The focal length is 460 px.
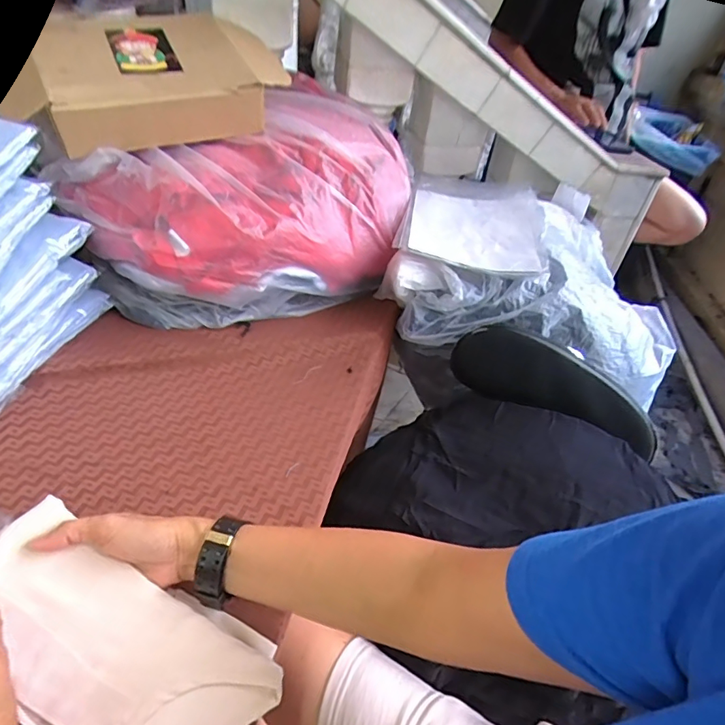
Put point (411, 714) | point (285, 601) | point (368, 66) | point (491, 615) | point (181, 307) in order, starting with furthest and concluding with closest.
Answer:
point (368, 66) > point (181, 307) > point (411, 714) > point (285, 601) > point (491, 615)

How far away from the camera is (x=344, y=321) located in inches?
30.68

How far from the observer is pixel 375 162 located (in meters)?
0.74

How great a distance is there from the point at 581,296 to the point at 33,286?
752mm

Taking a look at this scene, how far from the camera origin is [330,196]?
688 mm

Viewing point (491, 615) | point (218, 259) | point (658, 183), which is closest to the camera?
point (491, 615)

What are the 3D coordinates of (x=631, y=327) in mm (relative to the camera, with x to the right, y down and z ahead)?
(441, -57, 760)

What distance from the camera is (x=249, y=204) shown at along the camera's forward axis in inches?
24.76

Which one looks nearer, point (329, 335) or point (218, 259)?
point (218, 259)

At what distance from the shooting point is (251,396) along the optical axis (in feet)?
2.16

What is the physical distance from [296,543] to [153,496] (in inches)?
8.81

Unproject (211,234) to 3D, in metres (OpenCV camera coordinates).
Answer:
(-0.197, -0.167, 0.607)

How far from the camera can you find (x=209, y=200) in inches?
23.61

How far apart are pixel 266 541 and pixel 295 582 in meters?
0.04

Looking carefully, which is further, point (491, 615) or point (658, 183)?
point (658, 183)

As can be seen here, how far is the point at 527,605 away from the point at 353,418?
1.328 feet

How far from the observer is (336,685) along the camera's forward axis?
0.48 meters

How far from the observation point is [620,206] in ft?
3.43

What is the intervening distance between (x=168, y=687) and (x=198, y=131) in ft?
2.15

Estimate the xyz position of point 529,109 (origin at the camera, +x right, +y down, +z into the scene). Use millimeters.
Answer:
(334, -507, 932)

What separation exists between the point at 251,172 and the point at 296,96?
0.749ft

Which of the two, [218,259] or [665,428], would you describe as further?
[665,428]

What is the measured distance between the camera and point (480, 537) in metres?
0.54
